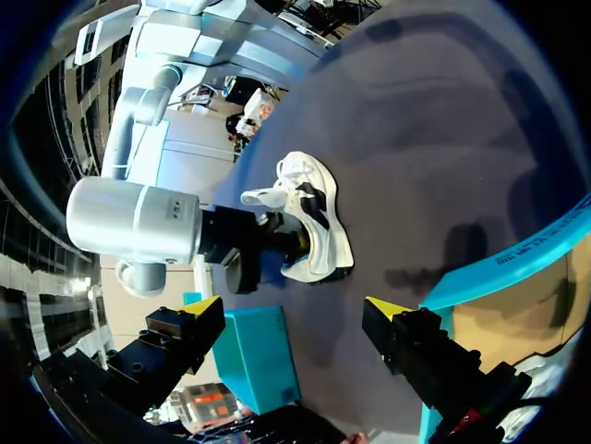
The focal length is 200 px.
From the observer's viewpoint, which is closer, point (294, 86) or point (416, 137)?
point (416, 137)

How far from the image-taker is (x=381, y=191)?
0.303 meters

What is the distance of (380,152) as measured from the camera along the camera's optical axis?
303 millimetres

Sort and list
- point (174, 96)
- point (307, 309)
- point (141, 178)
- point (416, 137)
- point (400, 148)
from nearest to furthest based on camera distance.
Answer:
point (416, 137) < point (400, 148) < point (307, 309) < point (174, 96) < point (141, 178)

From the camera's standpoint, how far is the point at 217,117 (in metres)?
2.719

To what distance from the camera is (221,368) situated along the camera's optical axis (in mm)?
603

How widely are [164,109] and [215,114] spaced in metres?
2.808

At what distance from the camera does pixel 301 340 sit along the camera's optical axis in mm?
432

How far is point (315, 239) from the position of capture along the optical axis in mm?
314

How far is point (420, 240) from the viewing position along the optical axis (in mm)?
244

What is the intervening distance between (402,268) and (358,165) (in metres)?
0.201

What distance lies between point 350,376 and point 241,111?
3.358 m

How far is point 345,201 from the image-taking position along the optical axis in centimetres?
36.4

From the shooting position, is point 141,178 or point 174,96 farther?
point 141,178

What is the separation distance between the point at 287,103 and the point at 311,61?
0.407 meters

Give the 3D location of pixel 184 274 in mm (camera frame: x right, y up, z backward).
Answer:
(-1283, -559, -1990)

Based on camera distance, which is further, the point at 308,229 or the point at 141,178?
the point at 141,178

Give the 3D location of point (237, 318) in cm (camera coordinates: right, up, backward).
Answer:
(-13.3, -22.0, -41.7)

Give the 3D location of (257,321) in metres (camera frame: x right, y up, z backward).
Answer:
(-0.091, -0.238, -0.444)

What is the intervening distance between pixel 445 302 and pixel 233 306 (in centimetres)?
83.7

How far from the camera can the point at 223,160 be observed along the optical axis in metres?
2.639

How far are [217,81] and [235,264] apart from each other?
2.977 meters

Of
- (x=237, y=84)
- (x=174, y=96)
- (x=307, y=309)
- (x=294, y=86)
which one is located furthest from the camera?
(x=237, y=84)
